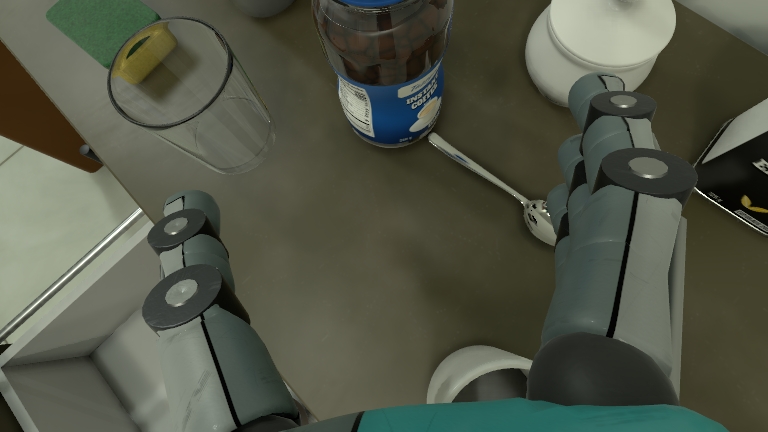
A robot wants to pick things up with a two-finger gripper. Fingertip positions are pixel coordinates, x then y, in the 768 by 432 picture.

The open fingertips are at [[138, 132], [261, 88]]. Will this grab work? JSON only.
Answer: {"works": true}

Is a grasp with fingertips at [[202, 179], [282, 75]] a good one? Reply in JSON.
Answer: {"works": false, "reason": "slips"}

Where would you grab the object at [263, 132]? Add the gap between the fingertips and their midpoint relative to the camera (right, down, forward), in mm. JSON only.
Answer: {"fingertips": [[146, 141], [243, 54]], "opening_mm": 90, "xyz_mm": [-131, -83, 256]}

